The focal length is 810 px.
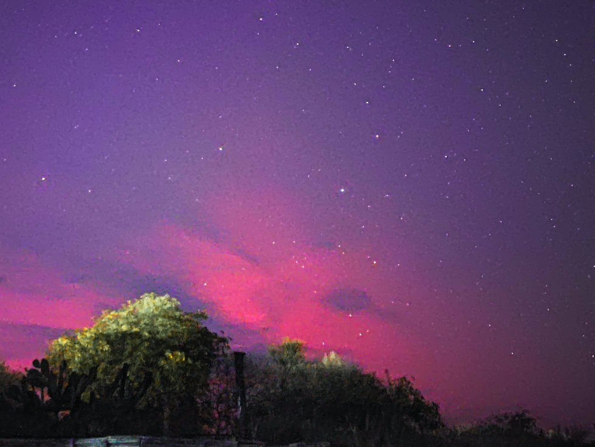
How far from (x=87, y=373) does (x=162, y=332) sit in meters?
2.52

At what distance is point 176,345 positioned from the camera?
2432 cm

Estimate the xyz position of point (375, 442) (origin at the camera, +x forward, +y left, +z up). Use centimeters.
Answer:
(1343, -123, -355)

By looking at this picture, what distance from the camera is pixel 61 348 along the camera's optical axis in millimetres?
25049

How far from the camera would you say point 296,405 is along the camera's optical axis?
944 inches

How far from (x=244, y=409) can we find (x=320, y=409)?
7996 millimetres

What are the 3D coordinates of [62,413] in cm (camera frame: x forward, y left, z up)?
(1600, 474, -384)

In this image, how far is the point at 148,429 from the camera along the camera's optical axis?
1436cm

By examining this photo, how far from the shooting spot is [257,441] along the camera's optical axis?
40.2 ft

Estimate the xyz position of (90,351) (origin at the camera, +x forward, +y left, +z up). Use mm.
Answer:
(24334, 6356, -3943)

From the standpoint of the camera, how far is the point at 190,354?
80.7 feet

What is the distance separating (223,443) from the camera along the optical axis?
11.7 meters

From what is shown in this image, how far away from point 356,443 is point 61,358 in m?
14.7

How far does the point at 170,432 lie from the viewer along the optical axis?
14950 mm

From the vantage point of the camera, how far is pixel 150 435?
45.6 feet
